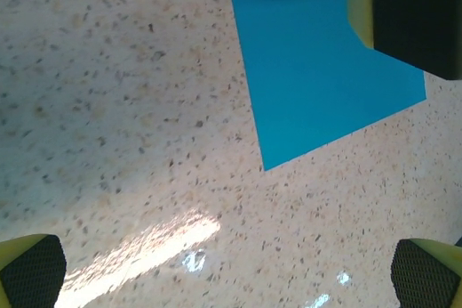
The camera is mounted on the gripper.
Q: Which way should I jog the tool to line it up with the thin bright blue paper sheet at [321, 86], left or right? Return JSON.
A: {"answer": "right"}
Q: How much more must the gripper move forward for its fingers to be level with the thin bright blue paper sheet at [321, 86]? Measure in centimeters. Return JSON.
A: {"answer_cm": 13.7}
